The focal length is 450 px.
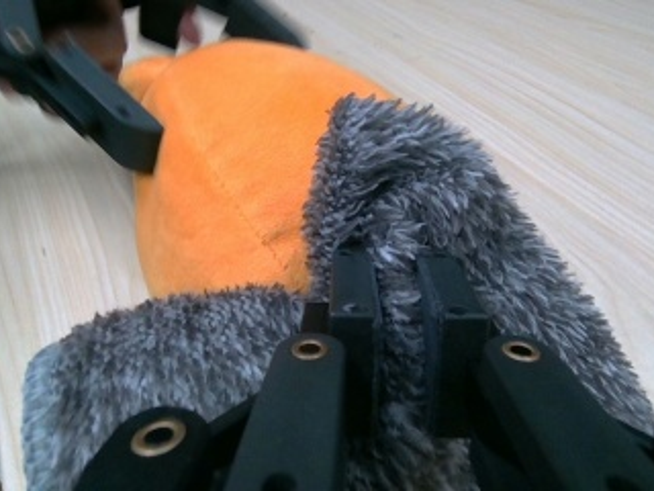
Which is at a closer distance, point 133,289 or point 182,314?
point 182,314

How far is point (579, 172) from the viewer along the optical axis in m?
0.26

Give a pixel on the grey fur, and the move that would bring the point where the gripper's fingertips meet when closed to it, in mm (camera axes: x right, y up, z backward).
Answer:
(424, 172), offset (7, 22, 19)

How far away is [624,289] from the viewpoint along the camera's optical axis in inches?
7.92

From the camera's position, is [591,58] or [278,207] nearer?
[278,207]

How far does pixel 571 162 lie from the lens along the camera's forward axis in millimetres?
263

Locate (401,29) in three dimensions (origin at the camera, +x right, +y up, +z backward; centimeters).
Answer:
(6.8, 19.7, -40.2)

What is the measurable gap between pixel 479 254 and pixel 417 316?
0.02m

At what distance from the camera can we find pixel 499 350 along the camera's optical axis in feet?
0.22

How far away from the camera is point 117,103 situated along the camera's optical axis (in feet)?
0.44

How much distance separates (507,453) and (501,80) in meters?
0.33

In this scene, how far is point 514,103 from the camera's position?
12.18 inches

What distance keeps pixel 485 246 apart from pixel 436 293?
25 mm

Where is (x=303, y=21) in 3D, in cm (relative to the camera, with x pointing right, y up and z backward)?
(-2.2, 21.6, -42.7)

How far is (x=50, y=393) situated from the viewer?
0.282 ft

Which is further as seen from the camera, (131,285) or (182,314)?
(131,285)

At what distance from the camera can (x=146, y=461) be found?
51 mm

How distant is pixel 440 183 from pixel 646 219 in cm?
20.1
